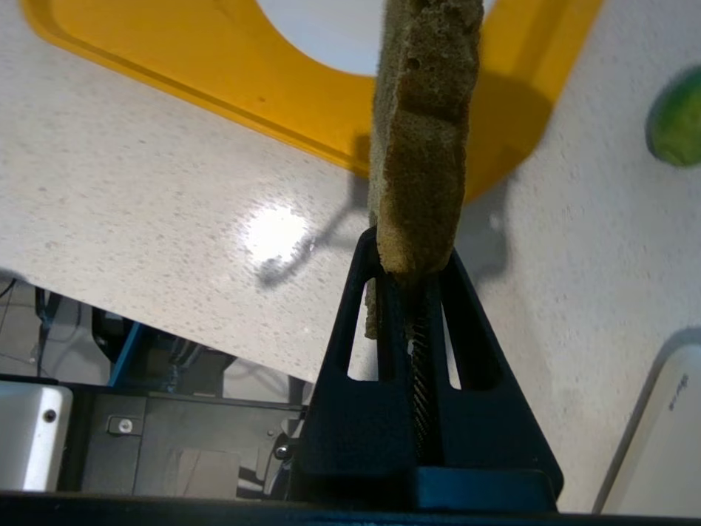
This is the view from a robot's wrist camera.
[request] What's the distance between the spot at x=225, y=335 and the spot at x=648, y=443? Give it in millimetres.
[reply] ~392 millimetres
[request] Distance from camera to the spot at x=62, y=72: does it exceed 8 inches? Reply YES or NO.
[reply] YES
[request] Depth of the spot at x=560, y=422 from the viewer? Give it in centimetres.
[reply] ~45.8 centimetres
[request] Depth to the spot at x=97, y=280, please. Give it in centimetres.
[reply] ~41.5 centimetres
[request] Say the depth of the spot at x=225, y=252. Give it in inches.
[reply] ~16.3 inches
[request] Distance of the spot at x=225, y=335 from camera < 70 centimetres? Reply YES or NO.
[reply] YES
